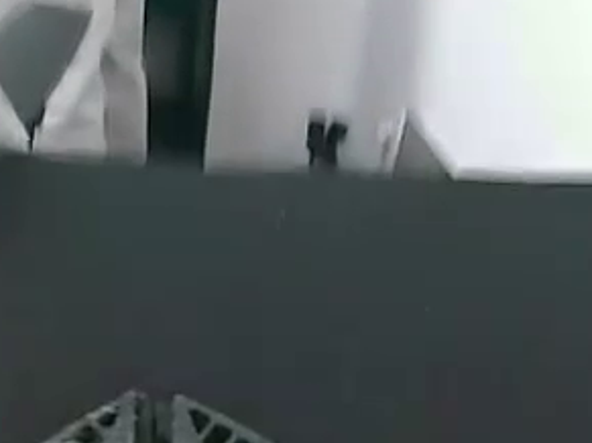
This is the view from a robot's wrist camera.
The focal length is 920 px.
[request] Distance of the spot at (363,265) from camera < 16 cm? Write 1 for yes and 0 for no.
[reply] 0
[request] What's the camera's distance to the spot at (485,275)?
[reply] Approximately 37.2 cm.
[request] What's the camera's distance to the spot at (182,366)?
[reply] Close to 31.1 cm.
